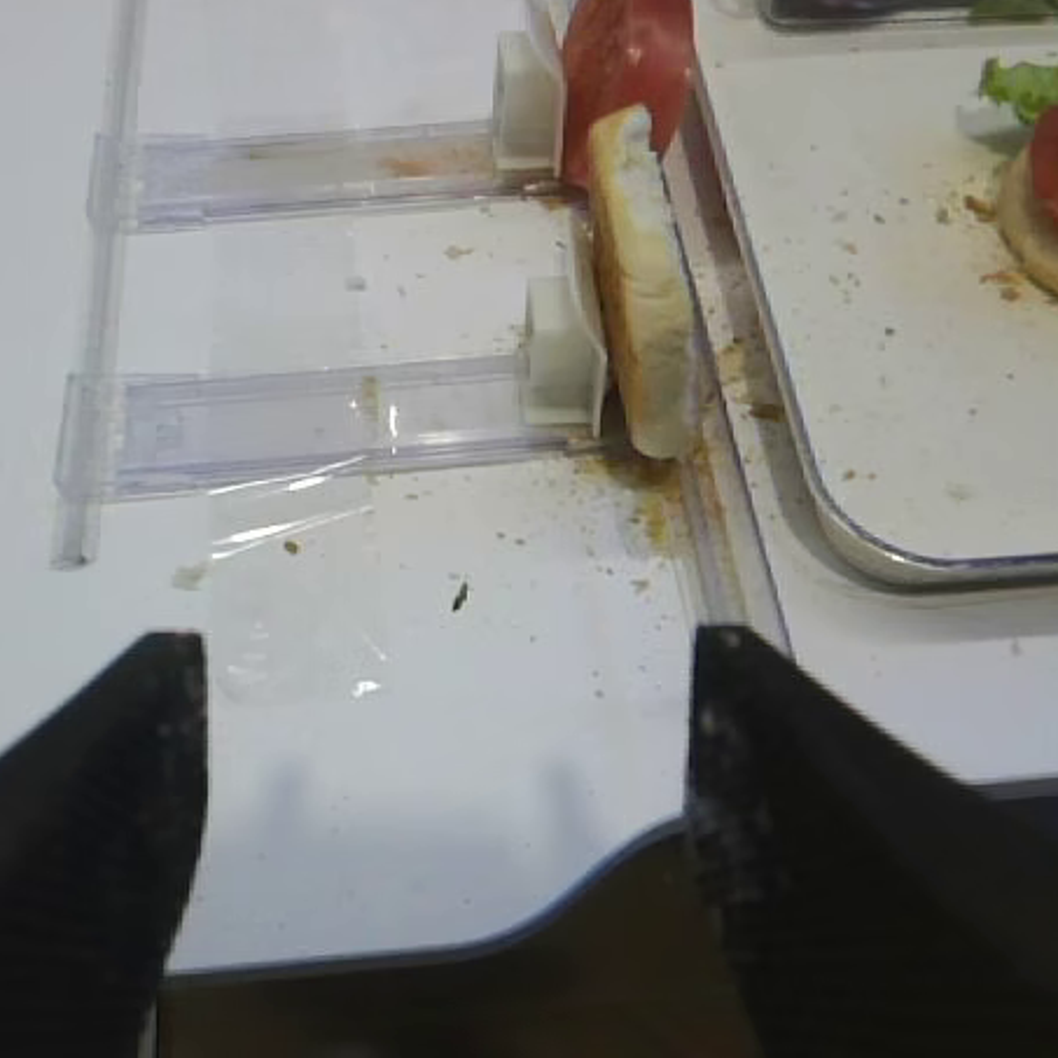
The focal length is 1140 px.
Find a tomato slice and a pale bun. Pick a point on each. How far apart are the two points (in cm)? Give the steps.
Tomato slice: at (627, 47), depth ≈ 34.6 cm
Pale bun: at (641, 276), depth ≈ 29.5 cm
Offset in the image plane ≈ 7.6 cm
Depth offset = 34.6 − 29.5 = 5.1 cm
Total distance = √(offset in the image plane² + depth offset²) = √(7.6² + 5.1²) = 9.2 cm
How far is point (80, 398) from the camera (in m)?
0.365
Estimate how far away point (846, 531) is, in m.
0.307
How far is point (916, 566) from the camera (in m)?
0.302
